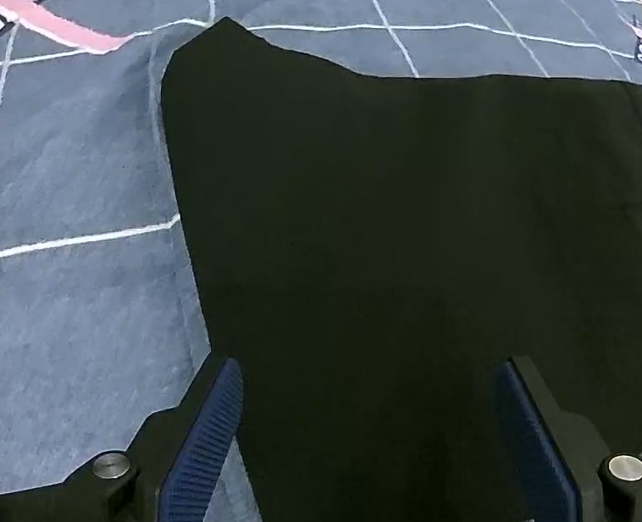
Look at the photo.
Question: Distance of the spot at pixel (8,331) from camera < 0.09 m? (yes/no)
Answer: no

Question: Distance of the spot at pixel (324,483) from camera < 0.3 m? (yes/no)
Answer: yes

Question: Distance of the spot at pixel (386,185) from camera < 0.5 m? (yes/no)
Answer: yes

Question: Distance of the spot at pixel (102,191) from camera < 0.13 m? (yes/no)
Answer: no

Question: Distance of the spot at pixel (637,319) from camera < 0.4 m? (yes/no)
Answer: yes

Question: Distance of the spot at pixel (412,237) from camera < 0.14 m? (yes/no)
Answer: no

